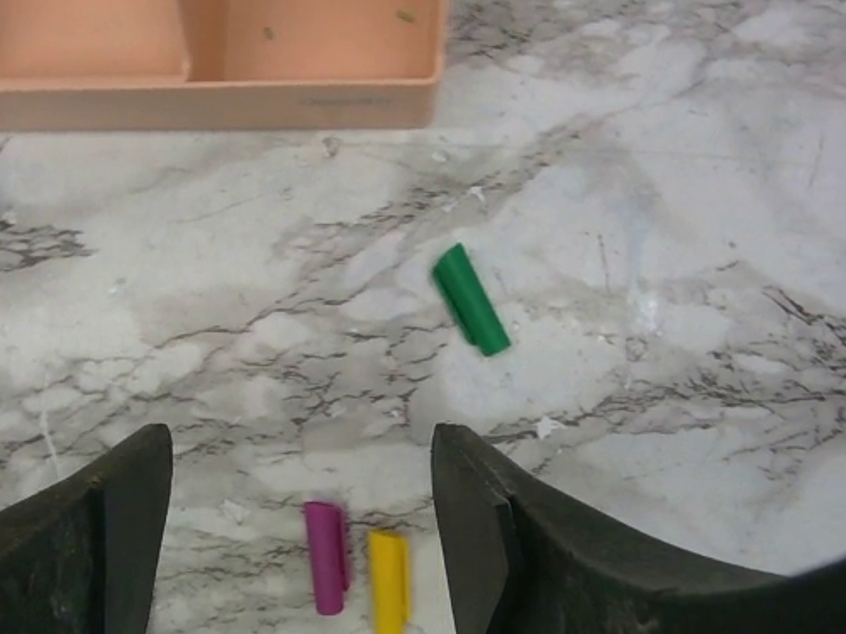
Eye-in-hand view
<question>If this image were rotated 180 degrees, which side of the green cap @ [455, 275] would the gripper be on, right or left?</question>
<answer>Right</answer>
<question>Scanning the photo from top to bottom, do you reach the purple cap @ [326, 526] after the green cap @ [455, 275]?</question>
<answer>Yes</answer>
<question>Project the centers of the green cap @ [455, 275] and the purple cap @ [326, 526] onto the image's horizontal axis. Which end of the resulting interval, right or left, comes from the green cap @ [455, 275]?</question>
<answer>Right</answer>
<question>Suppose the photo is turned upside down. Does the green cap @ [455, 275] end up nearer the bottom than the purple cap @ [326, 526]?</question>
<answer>Yes</answer>
